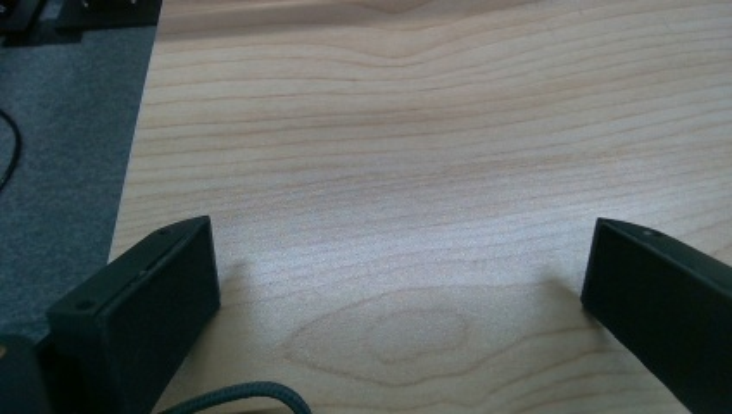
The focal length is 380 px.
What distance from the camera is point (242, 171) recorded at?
0.379ft

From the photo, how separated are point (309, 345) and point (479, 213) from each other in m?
0.059

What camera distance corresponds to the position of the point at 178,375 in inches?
3.49

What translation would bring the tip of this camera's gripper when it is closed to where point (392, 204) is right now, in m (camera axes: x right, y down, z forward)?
(-0.002, -0.008, -0.003)

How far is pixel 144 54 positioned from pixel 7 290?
0.698m

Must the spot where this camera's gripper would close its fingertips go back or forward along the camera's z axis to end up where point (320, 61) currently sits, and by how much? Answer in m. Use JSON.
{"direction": "forward", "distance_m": 0.023}

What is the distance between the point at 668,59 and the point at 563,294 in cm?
10.5

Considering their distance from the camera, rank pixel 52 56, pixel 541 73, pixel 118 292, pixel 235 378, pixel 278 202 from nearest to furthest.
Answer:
1. pixel 118 292
2. pixel 235 378
3. pixel 278 202
4. pixel 541 73
5. pixel 52 56

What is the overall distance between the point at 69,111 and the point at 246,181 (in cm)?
118.2

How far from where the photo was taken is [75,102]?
3.294 feet

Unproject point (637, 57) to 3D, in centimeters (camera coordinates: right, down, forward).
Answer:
(10.0, -5.5, 13.7)

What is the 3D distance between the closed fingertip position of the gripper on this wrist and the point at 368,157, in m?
0.025

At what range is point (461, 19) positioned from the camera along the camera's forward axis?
14.6cm

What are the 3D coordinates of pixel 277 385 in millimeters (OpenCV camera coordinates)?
(-21, 42, 88)

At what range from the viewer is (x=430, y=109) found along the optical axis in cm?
12.6

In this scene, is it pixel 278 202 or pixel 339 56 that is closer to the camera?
pixel 278 202

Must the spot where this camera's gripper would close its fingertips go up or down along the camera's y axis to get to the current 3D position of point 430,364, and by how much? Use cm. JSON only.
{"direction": "down", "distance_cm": 3.1}

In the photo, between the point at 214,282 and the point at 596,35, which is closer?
the point at 214,282

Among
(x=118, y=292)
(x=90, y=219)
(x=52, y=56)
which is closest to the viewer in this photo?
(x=118, y=292)

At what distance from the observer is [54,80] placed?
104.2 centimetres

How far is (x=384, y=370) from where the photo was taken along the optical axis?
90 millimetres

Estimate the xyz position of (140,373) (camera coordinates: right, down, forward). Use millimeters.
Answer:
(-36, 27, 60)

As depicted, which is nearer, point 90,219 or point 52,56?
point 90,219

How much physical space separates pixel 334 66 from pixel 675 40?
0.426ft

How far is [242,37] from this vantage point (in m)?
0.142

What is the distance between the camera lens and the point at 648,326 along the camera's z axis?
7.0 centimetres
